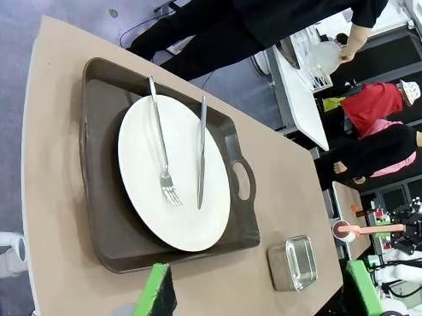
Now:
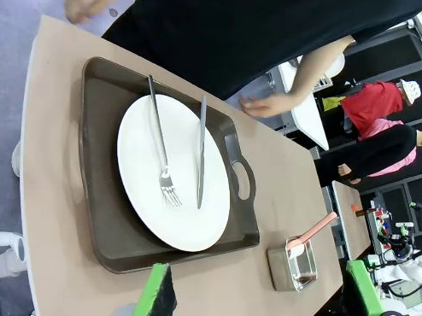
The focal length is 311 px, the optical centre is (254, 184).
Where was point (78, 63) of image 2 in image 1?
[79, 64]
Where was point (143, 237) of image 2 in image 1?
[144, 236]
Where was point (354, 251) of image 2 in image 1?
[354, 251]
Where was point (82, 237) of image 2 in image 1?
[83, 236]
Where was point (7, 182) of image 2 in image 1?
[7, 182]
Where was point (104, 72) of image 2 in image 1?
[105, 72]
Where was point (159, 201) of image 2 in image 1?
[159, 202]
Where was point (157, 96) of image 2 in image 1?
[158, 97]
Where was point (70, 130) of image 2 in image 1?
[71, 130]
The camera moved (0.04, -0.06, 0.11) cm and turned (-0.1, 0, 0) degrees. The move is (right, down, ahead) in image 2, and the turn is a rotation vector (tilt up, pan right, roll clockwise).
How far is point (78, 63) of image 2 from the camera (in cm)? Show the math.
Match in image 1: (79, 64)
Lens distortion: too large to triangulate
Estimated depth ≈ 36.2 cm
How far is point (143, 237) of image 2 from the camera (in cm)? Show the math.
Match in image 1: (144, 236)
Lens distortion: too large to triangulate
Estimated depth ≈ 39.8 cm
